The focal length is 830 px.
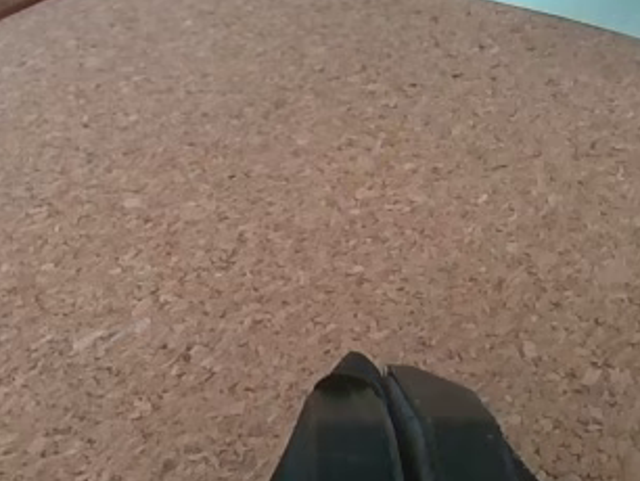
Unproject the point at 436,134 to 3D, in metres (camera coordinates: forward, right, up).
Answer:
(0.167, 0.023, 0.021)

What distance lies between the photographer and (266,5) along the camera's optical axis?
22.2 cm

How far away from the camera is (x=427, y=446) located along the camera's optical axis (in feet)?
0.259

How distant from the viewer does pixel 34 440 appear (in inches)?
4.38

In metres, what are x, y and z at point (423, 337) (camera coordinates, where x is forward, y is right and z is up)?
(0.123, 0.015, -0.015)

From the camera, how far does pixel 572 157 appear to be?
6.20 inches

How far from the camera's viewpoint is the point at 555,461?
0.342 ft

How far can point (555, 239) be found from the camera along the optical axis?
13.9cm

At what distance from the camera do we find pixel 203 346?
0.406ft

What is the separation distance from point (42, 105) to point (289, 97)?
2.17 inches

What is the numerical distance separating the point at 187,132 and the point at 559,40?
89mm

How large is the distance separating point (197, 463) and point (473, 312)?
48 mm

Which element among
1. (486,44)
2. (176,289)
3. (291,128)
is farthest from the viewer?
(486,44)

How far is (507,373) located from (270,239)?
48 mm

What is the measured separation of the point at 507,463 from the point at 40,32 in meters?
0.182

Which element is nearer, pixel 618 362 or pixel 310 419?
pixel 310 419

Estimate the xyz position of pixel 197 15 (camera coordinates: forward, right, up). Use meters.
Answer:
(0.220, -0.032, 0.058)

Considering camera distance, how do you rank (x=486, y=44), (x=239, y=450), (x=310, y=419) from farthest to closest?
(x=486, y=44)
(x=239, y=450)
(x=310, y=419)

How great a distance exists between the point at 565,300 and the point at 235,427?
0.179 feet

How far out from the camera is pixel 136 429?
11.2 cm

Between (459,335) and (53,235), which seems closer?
(459,335)

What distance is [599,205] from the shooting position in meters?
0.146

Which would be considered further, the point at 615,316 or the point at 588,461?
the point at 615,316
